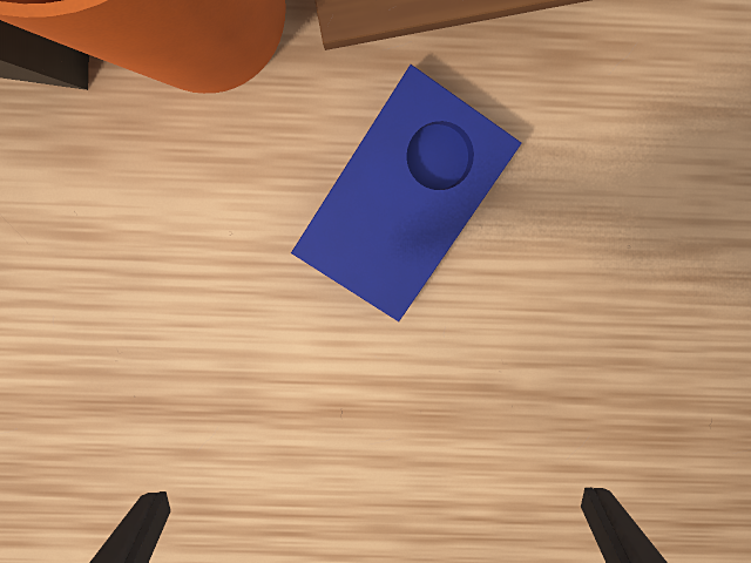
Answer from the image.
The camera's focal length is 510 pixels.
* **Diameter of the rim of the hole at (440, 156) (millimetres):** 26 millimetres
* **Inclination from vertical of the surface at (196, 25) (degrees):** 2°
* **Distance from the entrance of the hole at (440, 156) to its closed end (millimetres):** 11 millimetres
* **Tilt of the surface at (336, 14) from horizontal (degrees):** 0°
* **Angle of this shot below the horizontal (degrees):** 79°
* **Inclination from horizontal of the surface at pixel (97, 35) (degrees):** 88°
